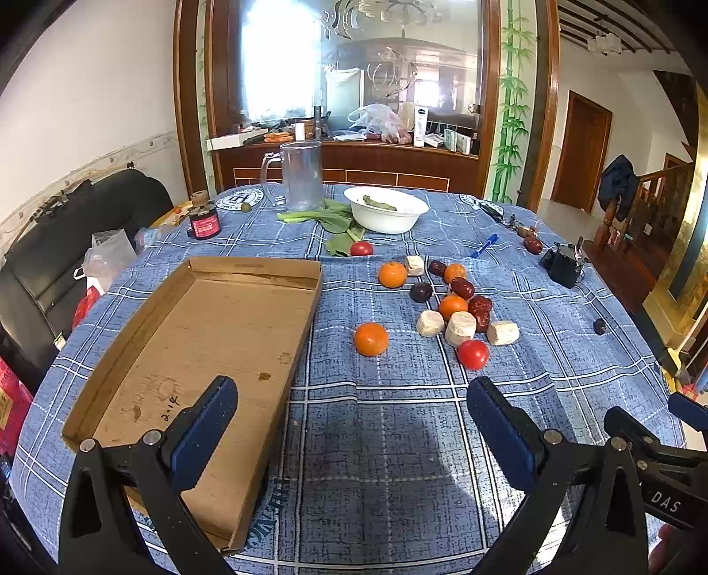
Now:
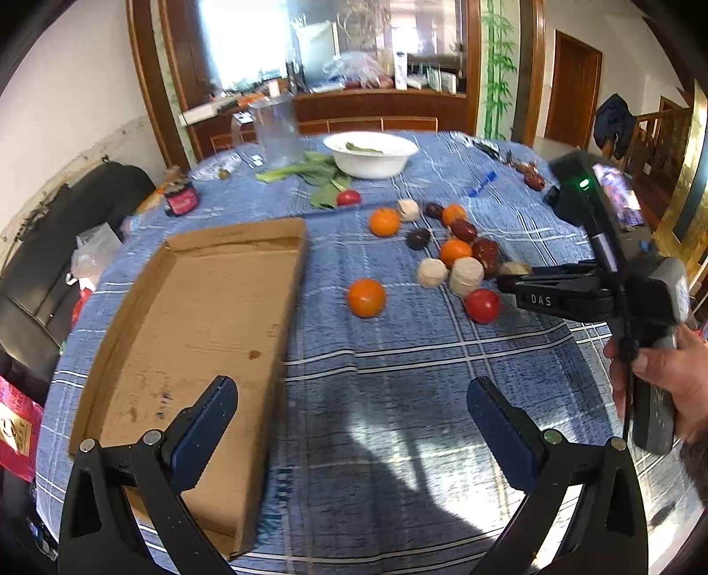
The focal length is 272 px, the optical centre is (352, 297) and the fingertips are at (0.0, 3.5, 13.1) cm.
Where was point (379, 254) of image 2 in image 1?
[384, 302]
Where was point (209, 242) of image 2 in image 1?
[228, 269]
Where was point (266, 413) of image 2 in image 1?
[270, 430]
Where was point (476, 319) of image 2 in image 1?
[467, 366]
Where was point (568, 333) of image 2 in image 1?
[550, 383]
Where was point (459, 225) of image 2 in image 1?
[458, 283]
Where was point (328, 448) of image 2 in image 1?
[323, 464]
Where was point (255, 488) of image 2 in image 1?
[252, 495]
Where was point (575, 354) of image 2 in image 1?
[554, 402]
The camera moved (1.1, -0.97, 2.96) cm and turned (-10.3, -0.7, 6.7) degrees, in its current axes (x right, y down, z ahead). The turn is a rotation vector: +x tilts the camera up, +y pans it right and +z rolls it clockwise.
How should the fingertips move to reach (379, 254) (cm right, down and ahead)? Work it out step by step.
Match in image 1: (384, 302)
Lens distortion: small
Corrected for the turn = (384, 302) rotated by (10.3, 0.7, -6.7) degrees = (385, 249)
Shift in x = 385 − 379 = 6 px, too small to triangulate
Estimated depth ≈ 28.8 cm
Right of the camera = (x − centre x) × depth / focal length = (379 − 352) × 28.8 / 272 = 2.9 cm
Down from the camera = (y − centre y) × depth / focal length = (254 − 297) × 28.8 / 272 = -4.6 cm
Offset = (right, down, depth) − fingertips = (2.9, -4.6, 28.8) − (0.0, 3.5, 13.1) = (2.9, -8.1, 15.7) cm
Would closing now pinch that exact spot? no
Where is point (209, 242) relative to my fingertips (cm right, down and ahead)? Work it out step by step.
Match in image 1: (228, 269)
Lens distortion: too large to triangulate
Estimated depth ≈ 30.0 cm
Right of the camera ≈ -17.9 cm
Down from the camera ≈ -6.9 cm
Offset = (right, down, depth) − fingertips = (-17.9, -6.9, 30.0) − (0.0, 3.5, 13.1) = (-17.9, -10.4, 16.9) cm
Would closing now pinch that exact spot? no
